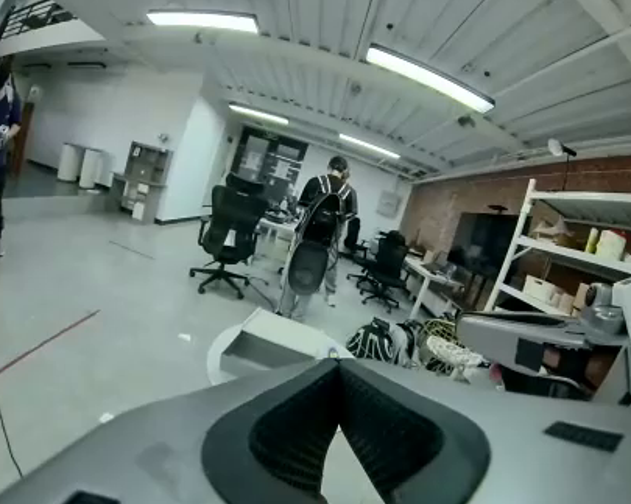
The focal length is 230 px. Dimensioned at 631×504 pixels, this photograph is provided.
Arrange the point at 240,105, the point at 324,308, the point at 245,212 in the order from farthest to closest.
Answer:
1. the point at 240,105
2. the point at 324,308
3. the point at 245,212

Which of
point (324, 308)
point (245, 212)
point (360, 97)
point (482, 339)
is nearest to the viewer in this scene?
point (482, 339)

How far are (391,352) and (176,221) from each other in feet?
13.638

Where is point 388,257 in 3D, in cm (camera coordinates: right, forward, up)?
(112.0, 349.2, -8.7)

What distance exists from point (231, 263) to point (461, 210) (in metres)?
3.536

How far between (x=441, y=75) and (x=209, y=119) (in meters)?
3.936

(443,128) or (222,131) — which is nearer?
(443,128)

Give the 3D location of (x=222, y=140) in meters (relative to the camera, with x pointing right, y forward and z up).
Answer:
(-1.999, 4.545, 2.336)

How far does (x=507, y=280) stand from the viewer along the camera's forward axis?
1667 millimetres

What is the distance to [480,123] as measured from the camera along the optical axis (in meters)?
2.247

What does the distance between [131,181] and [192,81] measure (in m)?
1.891

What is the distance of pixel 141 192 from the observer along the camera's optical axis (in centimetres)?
318.7

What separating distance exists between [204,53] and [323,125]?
229.2 cm

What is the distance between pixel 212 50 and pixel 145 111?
162.6cm

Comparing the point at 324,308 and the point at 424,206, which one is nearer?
the point at 324,308

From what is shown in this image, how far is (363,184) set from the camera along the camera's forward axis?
4806mm

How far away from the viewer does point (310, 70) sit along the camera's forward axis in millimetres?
2642

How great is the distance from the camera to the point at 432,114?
2.699 meters

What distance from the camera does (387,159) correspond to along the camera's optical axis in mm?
4503

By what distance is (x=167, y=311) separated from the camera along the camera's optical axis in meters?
1.670

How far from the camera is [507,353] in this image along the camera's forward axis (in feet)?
0.446

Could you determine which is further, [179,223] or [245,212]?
[179,223]

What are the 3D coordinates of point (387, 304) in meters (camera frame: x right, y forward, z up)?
(1.058, 3.355, -0.783)
